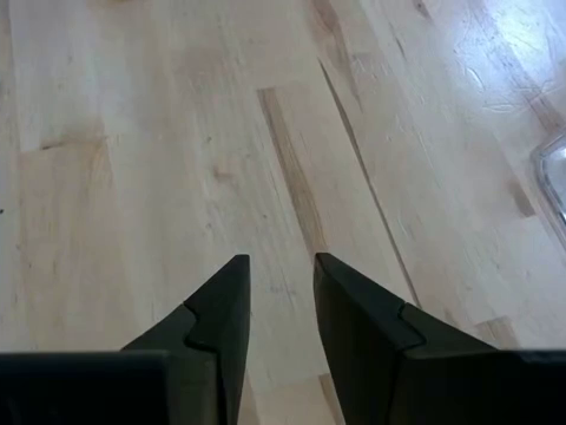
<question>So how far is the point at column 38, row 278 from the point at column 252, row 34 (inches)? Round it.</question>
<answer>7 in</answer>
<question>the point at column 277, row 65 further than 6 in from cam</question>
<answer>Yes</answer>
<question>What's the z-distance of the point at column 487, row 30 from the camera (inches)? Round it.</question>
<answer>11 in</answer>
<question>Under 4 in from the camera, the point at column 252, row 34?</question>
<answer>No</answer>
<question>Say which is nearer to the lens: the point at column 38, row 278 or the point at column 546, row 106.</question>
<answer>The point at column 38, row 278</answer>
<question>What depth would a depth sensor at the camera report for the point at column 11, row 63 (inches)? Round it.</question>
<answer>8 in</answer>
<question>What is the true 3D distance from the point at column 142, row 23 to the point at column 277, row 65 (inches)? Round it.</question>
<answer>3 in</answer>
